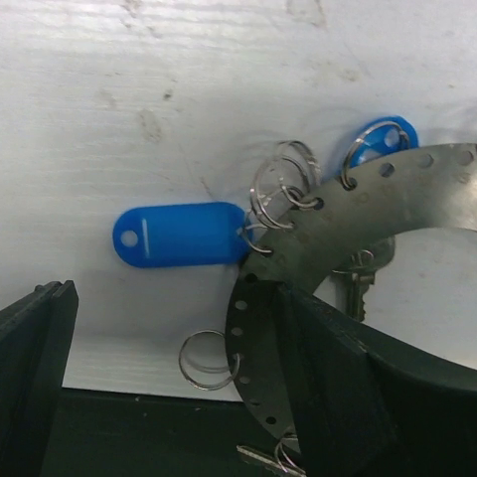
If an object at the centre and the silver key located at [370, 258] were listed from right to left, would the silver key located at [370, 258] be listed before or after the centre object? before
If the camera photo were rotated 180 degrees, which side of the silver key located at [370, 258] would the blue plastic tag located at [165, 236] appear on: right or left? right
